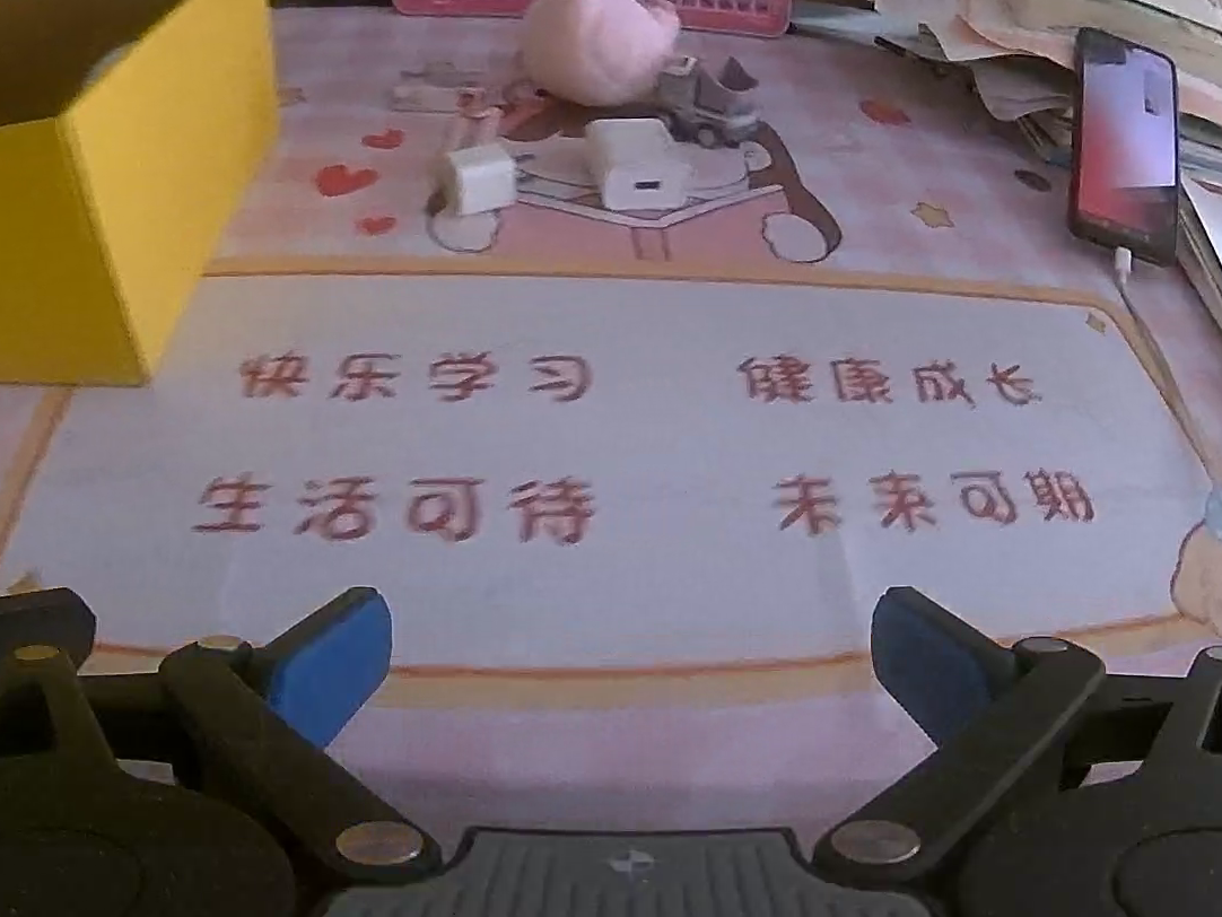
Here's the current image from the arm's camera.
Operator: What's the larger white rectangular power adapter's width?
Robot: 5cm
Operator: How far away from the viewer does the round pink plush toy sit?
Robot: 44cm
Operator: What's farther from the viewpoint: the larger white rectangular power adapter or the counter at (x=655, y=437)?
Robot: the larger white rectangular power adapter
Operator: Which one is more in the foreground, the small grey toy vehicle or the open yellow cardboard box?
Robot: the open yellow cardboard box
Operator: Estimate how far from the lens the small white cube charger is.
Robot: 38cm
